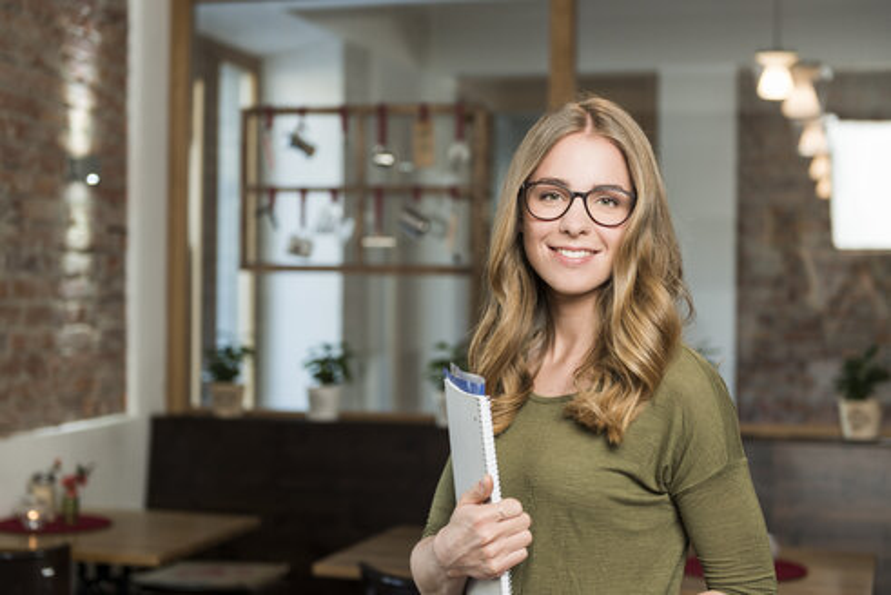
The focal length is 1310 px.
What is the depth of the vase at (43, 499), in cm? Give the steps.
Edge pixels: (46, 474), (46, 521)
True size ≈ 16.9 cm
Size in pixels = 521 − 474 = 47 px
Depth = focal length × true size ÷ size in pixels = 1310 × 16.9 ÷ 47 = 471.0 cm
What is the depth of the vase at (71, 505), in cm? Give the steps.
Edge pixels: (70, 489), (70, 525)
True size ≈ 12.6 cm
Size in pixels = 525 − 489 = 36 px
Depth = focal length × true size ÷ size in pixels = 1310 × 12.6 ÷ 36 = 458.5 cm
